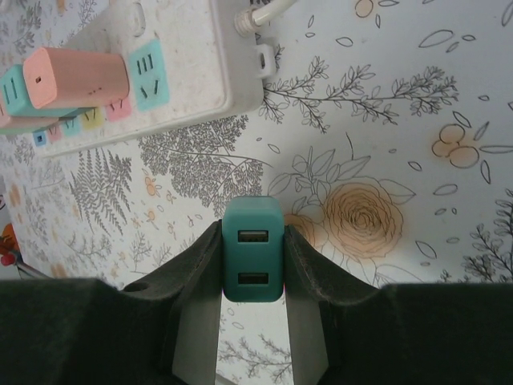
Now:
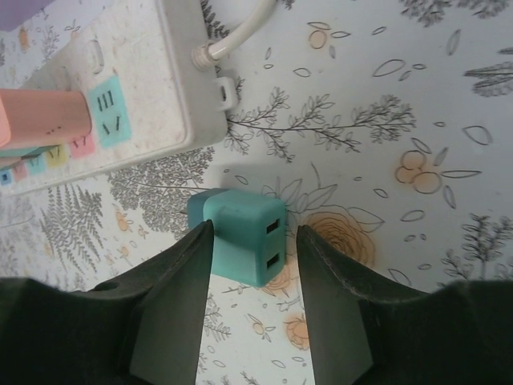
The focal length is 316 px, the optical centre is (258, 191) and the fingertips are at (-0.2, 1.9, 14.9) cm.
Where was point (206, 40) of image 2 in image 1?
[249, 5]
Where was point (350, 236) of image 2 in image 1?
[379, 207]
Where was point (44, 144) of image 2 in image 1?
[83, 105]
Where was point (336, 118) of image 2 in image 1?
[375, 89]
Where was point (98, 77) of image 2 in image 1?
[138, 40]
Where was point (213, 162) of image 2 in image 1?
[246, 130]
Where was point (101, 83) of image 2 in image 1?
[141, 46]
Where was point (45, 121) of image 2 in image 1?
[87, 82]
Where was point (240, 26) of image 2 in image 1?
out of view
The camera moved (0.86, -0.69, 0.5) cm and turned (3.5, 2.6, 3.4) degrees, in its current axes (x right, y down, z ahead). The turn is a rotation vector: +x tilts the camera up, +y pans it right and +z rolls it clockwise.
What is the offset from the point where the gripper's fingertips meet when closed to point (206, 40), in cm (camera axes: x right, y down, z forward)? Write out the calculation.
Same point in image 1: (249, 5)
Lens distortion: small
Without the rotation = (249, 5) rotated by (-3.5, -2.6, -3.4) degrees = (225, 31)
Shift in x = 225 - 206 = 19 px
Pixels from centre = 225 - 258 = -33 px
Depth = (focal length * move right - pixels from centre * move ahead) / shift = (316 * 0.86 - (-33) * 0.5) / 19 = (271.76 - (-16.5)) / 19 = 288.26 / 19 = 15.2 cm
Right of the camera = (x - centre x) * depth / focal length = (206 - 258) * 15.2 / 316 = -2.5 cm
Down from the camera = (y - centre y) * depth / focal length = (40 - 191) * 15.2 / 316 = -7.3 cm
Offset = (right, down, depth) - fingertips = (-2.5, -7.3, 15.2) - (-0.2, 1.9, 14.9) = (-2.3, -9.2, 0.3) cm
Between the fingers? no
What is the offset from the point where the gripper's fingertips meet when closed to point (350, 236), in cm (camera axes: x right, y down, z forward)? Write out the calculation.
Same point in image 1: (379, 207)
Lens distortion: small
Without the rotation = (379, 207) rotated by (-3.5, -2.6, -3.4) degrees = (365, 219)
Shift in y = 219 - 236 = -17 px
Pixels from centre = 219 - 191 = 28 px
Depth = (focal length * move down - pixels from centre * move ahead) / shift = (316 * (-0.69) - 28 * 0.5) / (-17) = (-218.04 - 14) / (-17) = -232.04 / (-17) = 13.6 cm
Right of the camera = (x - centre x) * depth / focal length = (350 - 258) * 13.6 / 316 = 4.0 cm
Down from the camera = (y - centre y) * depth / focal length = (236 - 191) * 13.6 / 316 = 1.9 cm
Offset = (right, down, depth) - fingertips = (4.0, 1.9, 13.6) - (-0.2, 1.9, 14.9) = (4.2, 0.0, -1.3) cm
Between the fingers? maybe
